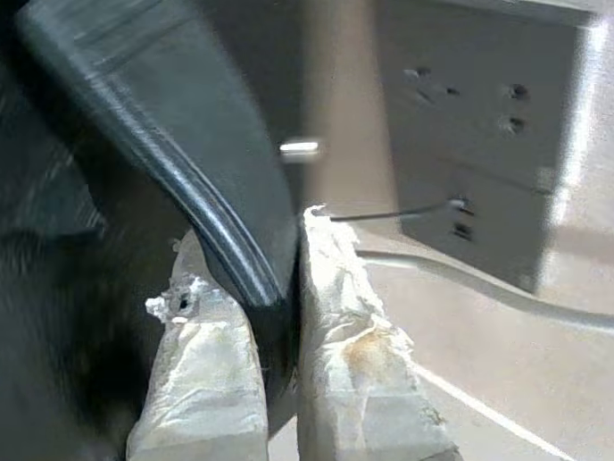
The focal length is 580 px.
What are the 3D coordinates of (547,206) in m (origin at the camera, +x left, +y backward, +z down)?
(-0.109, -0.284, -0.010)

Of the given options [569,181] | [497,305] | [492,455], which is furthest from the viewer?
[492,455]

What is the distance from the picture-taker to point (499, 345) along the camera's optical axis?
405 mm

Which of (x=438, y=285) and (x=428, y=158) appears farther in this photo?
(x=438, y=285)

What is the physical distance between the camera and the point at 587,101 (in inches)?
9.14

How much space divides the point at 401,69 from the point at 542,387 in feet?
0.858

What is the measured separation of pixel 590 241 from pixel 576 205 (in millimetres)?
24

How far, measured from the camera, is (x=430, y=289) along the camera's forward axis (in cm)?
39.3

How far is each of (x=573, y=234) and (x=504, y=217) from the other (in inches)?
1.23

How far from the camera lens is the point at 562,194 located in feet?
0.899

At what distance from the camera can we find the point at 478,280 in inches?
14.12

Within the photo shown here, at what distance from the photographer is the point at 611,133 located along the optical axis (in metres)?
0.237

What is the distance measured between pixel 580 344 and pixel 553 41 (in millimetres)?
200

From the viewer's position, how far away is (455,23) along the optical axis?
23.6 centimetres

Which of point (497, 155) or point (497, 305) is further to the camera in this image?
point (497, 305)

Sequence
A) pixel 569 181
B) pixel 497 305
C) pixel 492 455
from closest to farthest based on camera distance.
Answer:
pixel 569 181
pixel 497 305
pixel 492 455

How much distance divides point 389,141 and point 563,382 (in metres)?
0.210

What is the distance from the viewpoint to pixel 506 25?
22.7 centimetres

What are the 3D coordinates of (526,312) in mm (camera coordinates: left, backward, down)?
(-127, -357, 49)

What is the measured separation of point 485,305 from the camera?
375mm

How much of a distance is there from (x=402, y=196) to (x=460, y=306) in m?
0.101

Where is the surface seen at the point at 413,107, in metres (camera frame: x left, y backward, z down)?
(-0.048, -0.279, -0.056)
